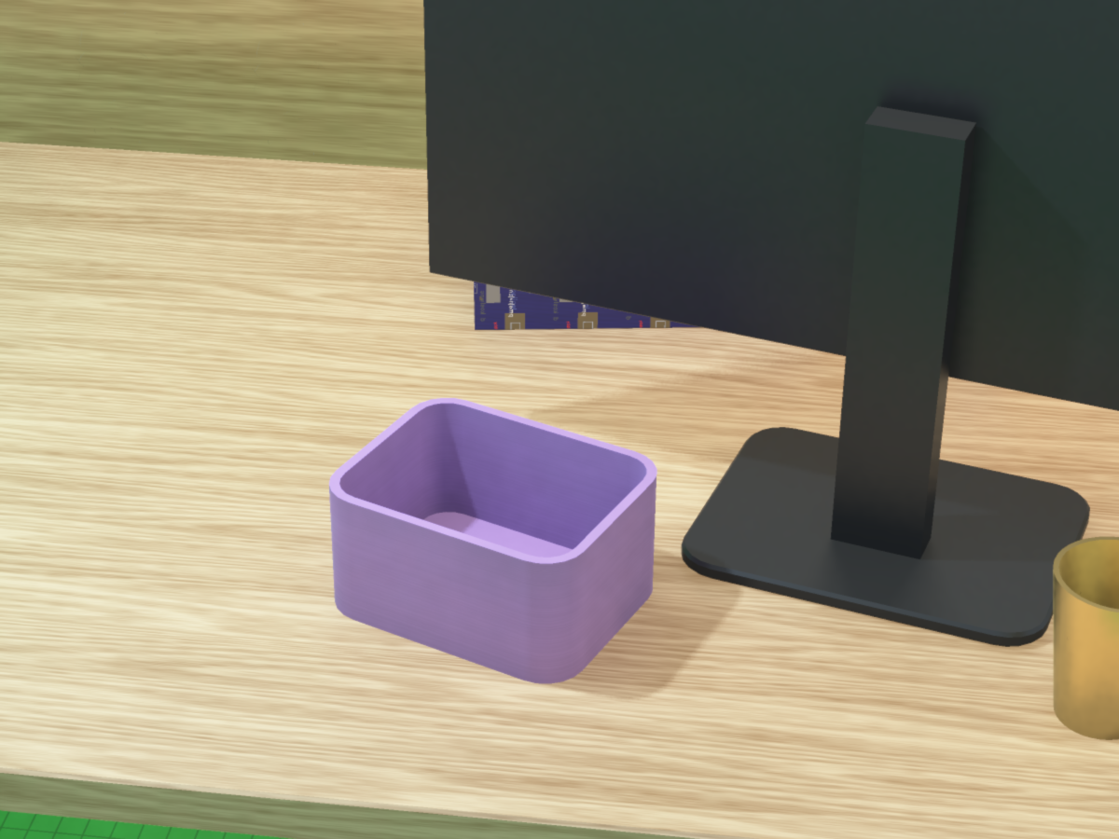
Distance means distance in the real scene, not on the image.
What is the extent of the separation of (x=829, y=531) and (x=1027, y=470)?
0.160 metres

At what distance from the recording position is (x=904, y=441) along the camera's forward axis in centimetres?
136.3

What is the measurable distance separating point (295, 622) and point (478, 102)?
1.056 feet

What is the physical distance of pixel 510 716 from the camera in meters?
1.284

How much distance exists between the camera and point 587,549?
4.204 feet

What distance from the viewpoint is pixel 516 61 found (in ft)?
4.493

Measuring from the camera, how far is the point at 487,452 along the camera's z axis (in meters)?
1.415

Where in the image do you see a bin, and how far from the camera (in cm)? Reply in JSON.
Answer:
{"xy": [505, 505], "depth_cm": 142.7}

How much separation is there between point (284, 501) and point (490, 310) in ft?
0.820

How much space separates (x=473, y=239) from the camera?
56.74 inches

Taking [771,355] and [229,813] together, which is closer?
[229,813]

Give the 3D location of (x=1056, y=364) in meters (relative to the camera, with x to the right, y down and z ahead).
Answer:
(0.279, -0.031, 1.332)

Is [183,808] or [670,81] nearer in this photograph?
[183,808]

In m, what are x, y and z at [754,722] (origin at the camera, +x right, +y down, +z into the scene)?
(0.106, 0.164, 1.282)

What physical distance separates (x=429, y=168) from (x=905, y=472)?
0.338m

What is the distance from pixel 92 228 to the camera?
1.779 m

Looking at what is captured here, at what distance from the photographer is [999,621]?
53.00 inches

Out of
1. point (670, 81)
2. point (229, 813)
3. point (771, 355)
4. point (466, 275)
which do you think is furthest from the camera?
point (771, 355)
